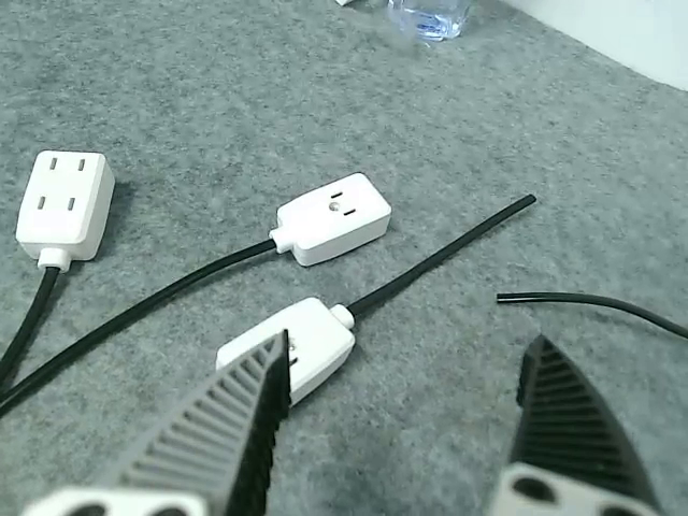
Estimate the distance between the camera and point (318, 444). (Unit: mm)
179

Between point (667, 300) and point (444, 73), which is further from where the shot was taken?
point (444, 73)

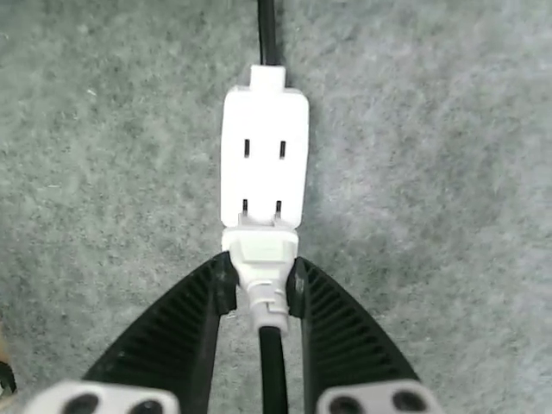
Estimate the distance between the camera and the white two-prong plug at (259, 245). (Unit: mm)
130

Between point (366, 302) and the white outlet block at (262, 156), which is further from where the shot was taken?
point (366, 302)

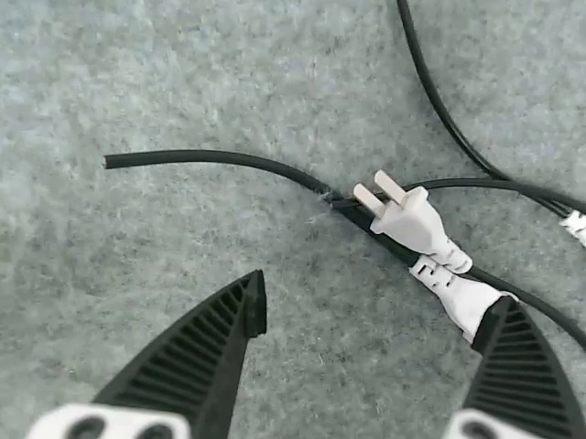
Estimate the distance between the camera and the two-prong plug at (407, 217). (Unit: mm)
150

Between point (95, 296) and point (213, 342), which is further from where the shot was taken?
point (95, 296)

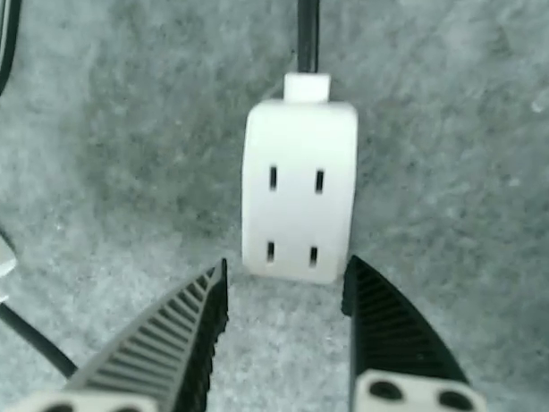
Estimate the distance between the camera and the outlet socket at (299, 189). (Unit: mm)
113

Between point (63, 184) and point (254, 85), which is further from where the shot was taken?
point (63, 184)

